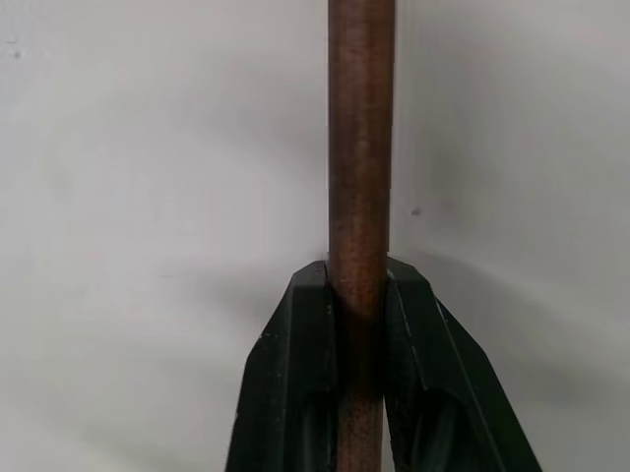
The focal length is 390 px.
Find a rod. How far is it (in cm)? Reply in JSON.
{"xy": [359, 24], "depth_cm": 6.8}
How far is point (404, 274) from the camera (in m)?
0.078
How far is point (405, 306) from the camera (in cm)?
6.9
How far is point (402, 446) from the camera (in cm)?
6.5
